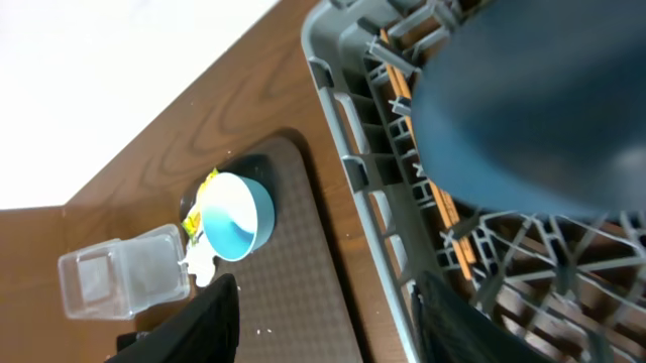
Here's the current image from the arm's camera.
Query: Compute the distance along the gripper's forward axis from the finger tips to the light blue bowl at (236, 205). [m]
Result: 0.36
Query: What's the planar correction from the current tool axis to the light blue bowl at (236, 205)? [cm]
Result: left by 13; down by 17
